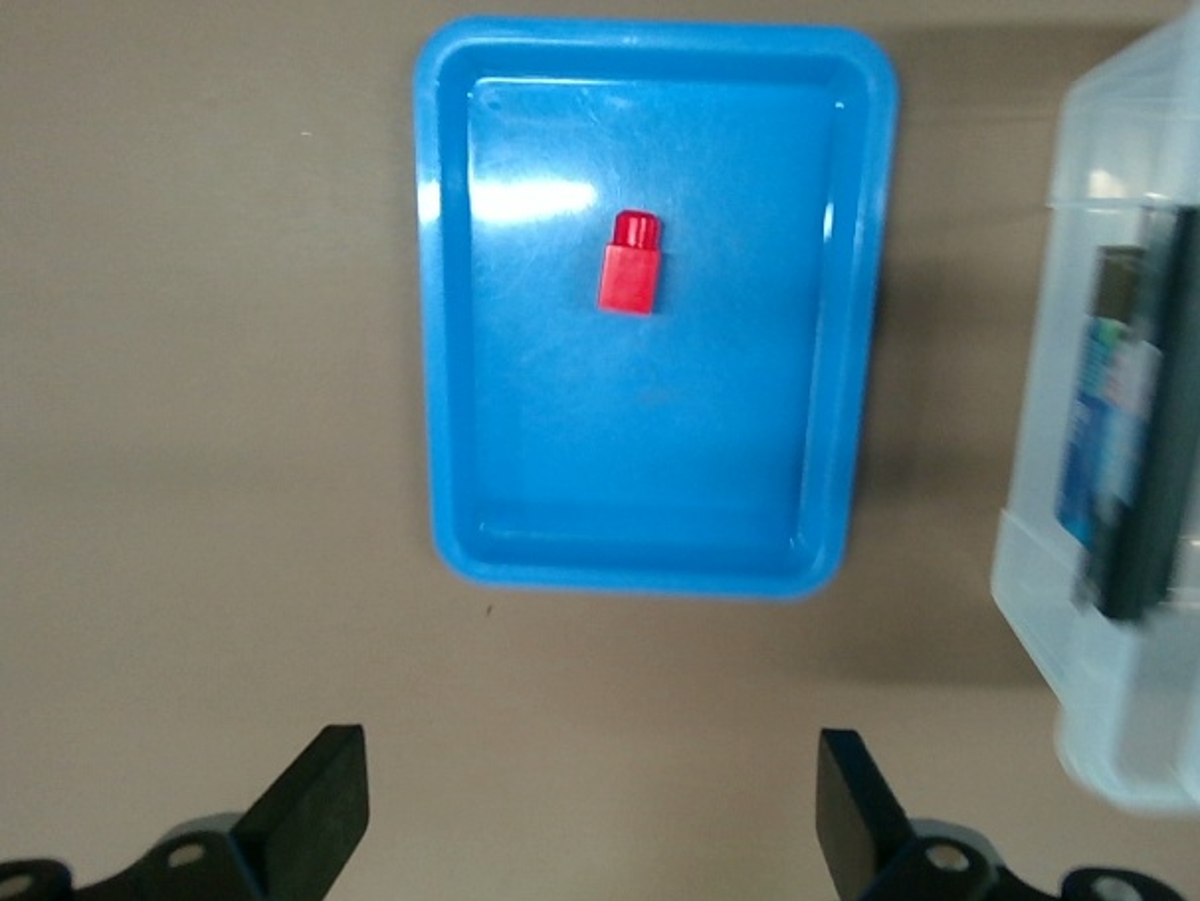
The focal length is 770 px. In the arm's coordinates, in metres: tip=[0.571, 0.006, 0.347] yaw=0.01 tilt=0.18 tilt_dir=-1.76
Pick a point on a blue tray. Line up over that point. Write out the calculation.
Blue tray: at (666, 450)
Spot straight below the gripper: (641, 440)
Offset right in the picture ≈ 0.017 m
Offset up in the picture ≈ -0.007 m
Picture right, in the arm's axes = (cos(yaw), sin(yaw)) = (cos(0.01), sin(0.01)) = (1.000, 0.010)
Picture up, in the arm's axes = (-sin(yaw), cos(yaw)) = (-0.010, 1.000)
Move = offset right · picture right + offset up · picture up = 0.017 · (1.000, 0.010) + (-0.007) · (-0.010, 1.000) = (0.017, -0.007) m
Goal = tip + move = (0.571, 0.006) + (0.017, -0.007) = (0.588, -0.001) m
Length of the move = √(0.017² + (-0.007)²) = 0.018 m
Already lined up (within 0.02 m)? 0.018 < 0.02, so yes
